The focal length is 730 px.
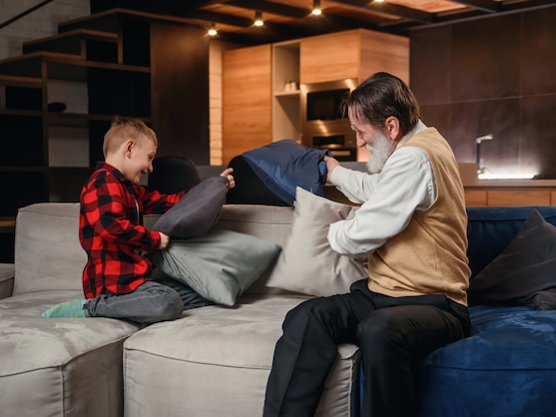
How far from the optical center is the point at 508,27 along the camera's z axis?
650 centimetres

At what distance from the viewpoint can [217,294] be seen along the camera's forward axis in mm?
2621

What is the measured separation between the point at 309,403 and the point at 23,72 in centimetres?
423

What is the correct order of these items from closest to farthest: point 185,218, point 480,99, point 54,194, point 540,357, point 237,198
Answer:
point 540,357 < point 185,218 < point 237,198 < point 54,194 < point 480,99

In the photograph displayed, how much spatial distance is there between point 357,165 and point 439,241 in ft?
5.64

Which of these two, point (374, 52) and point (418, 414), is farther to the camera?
point (374, 52)

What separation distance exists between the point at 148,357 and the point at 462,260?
99 centimetres

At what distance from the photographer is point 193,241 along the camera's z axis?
2713 millimetres

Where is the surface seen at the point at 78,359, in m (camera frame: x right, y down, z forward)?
(-0.56, 0.43, 2.06)

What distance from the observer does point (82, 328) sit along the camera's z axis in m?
2.23

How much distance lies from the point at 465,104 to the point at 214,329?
16.8 feet

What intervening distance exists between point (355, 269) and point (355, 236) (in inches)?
23.0

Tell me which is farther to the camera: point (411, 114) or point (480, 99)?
point (480, 99)

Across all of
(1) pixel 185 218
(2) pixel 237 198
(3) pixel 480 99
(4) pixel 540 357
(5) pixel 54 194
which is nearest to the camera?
(4) pixel 540 357

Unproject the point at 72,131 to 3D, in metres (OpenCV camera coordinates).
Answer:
(-1.65, -0.62, 5.88)

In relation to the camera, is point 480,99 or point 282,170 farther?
point 480,99

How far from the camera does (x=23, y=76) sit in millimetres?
5381

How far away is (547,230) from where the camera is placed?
8.62 ft

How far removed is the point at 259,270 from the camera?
9.08ft

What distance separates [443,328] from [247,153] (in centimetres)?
132

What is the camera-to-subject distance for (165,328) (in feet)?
7.54

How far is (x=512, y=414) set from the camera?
1962 mm

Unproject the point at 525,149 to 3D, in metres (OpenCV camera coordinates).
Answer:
(2.18, -0.52, 6.39)
